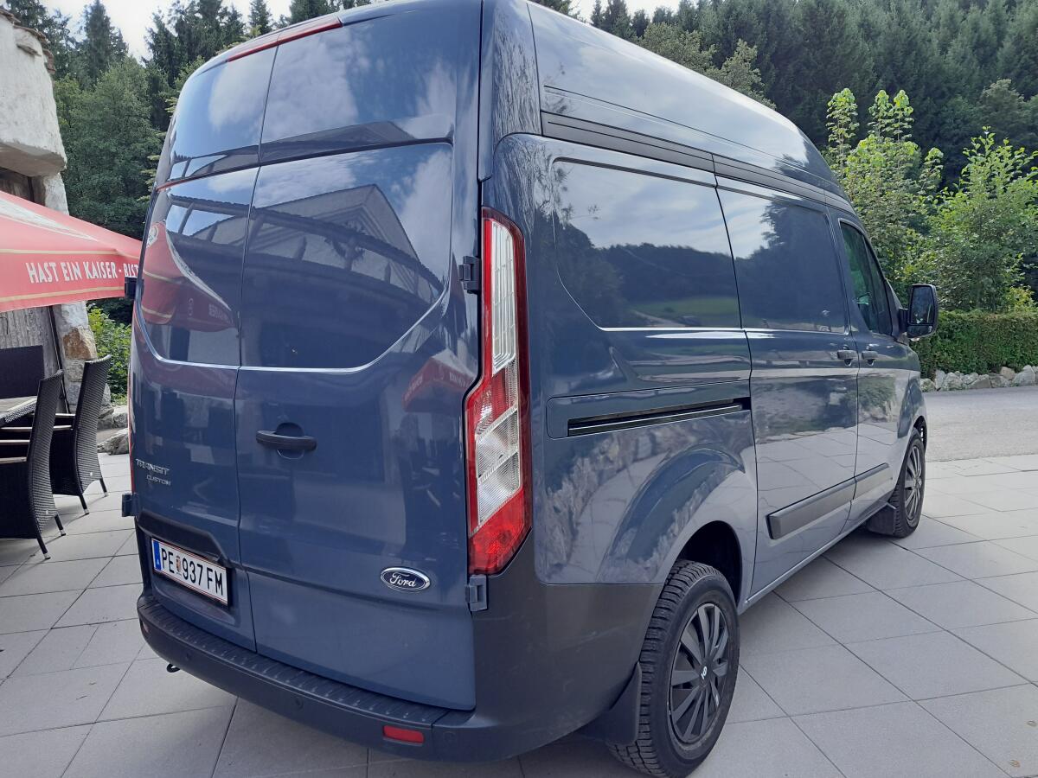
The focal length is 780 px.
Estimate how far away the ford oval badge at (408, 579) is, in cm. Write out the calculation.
Edge pixels: (380, 574), (430, 584)
True size ≈ 12.2 cm
Size in pixels = sqrt((430 - 380)^2 + (584 - 574)^2) = 51 px
Depth = focal length * true size / size in pixels = 780 * 12.2 / 51 = 186.6 cm
